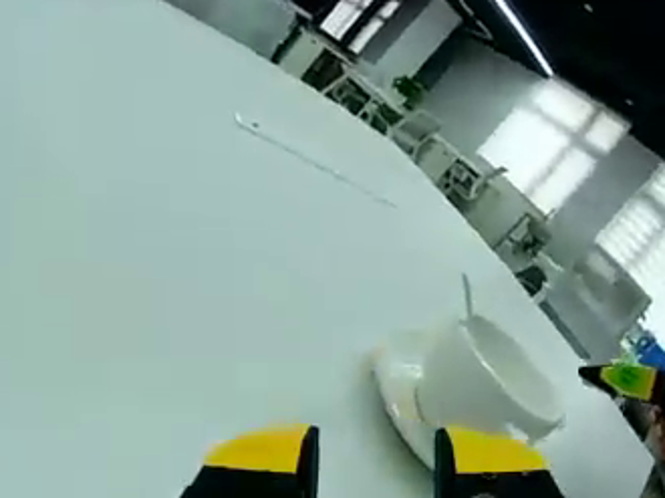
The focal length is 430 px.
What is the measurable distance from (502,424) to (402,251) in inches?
13.03

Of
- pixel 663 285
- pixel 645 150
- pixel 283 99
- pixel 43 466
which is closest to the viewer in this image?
pixel 43 466

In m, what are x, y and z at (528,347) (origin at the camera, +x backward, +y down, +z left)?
(-0.578, 0.151, -0.292)

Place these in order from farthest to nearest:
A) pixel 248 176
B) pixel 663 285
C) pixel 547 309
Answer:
pixel 663 285 → pixel 547 309 → pixel 248 176

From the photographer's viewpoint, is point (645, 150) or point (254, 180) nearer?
point (254, 180)

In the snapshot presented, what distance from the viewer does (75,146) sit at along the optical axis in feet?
0.81

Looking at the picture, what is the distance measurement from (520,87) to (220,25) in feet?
18.94

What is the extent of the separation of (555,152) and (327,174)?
5481mm

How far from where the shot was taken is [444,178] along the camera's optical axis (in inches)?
186.07

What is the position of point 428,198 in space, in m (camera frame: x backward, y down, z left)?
(-0.946, -0.114, -0.217)

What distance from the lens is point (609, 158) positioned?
14.529 ft

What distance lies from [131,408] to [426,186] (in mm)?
1002

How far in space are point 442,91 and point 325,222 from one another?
678.0 cm

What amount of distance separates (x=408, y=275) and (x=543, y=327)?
0.43m

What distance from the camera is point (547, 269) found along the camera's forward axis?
2.27 meters

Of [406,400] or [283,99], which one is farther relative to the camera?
[283,99]

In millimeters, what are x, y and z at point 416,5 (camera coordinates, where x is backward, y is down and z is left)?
(-5593, -3692, -1213)

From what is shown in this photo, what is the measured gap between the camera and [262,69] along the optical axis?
0.87 meters

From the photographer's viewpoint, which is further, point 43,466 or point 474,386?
point 474,386

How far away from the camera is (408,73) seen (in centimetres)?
618.0

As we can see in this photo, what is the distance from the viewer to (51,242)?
180 millimetres

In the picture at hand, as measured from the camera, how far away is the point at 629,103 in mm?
3831

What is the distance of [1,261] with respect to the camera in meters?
0.15
